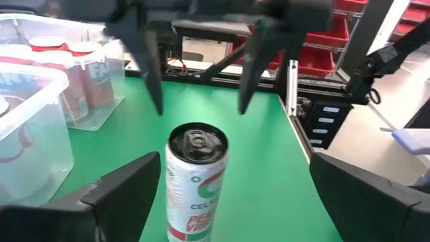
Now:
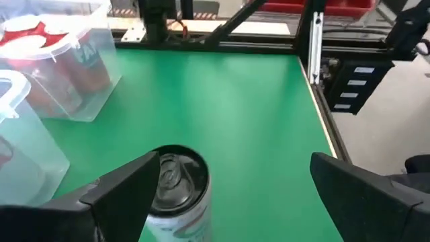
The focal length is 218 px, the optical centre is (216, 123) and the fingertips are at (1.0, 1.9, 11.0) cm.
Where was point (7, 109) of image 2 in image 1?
[50, 96]
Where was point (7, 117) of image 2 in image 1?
[47, 103]
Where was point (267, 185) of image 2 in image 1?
[259, 192]
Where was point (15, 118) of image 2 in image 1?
[53, 105]
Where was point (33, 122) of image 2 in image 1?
[57, 116]
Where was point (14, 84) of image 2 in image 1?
[55, 78]
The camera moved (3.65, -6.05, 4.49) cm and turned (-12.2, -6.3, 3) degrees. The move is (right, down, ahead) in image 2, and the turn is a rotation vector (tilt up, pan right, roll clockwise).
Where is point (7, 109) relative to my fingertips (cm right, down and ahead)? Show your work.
Same point in image 1: (50, 96)
Lens distortion: small
Without the rotation = (50, 96) rotated by (12.2, 6.3, -3) degrees = (77, 59)
Disparity in x = 77 − 7 = 70 px
Pixels from centre = 77 − 216 = -139 px
Depth = (focal length × move right − pixels from centre × move ahead) / disparity = (218 × 3.65 − (-139) × 4.49) / 70 = (795.7 − (-624.11)) / 70 = 1419.81 / 70 = 20.3 cm
Right of the camera ≈ -19.7 cm
Down from the camera ≈ -1.2 cm
From the fingertips = (right, down, depth) − fingertips = (-19.7, -1.2, 20.3) − (1.0, 1.9, 11.0) = (-20.7, -3.1, 9.3) cm
If I closed now, would that point be between the fingertips? no
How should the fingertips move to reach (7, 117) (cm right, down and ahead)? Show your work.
Same point in image 1: (47, 103)
Lens distortion: small
Without the rotation = (47, 103) rotated by (12.2, 6.3, -3) degrees = (75, 66)
Disparity in x = 75 − 7 = 68 px
Pixels from centre = 75 − 216 = -141 px
Depth = (focal length × move right − pixels from centre × move ahead) / disparity = (218 × 3.65 − (-141) × 4.49) / 68 = (795.7 − (-633.09)) / 68 = 1428.79 / 68 = 21.0 cm
Right of the camera ≈ -20.4 cm
Down from the camera ≈ -0.6 cm
From the fingertips = (right, down, depth) − fingertips = (-20.4, -0.6, 21.0) − (1.0, 1.9, 11.0) = (-21.4, -2.5, 10.0) cm
If I closed now, would that point be between the fingertips? no
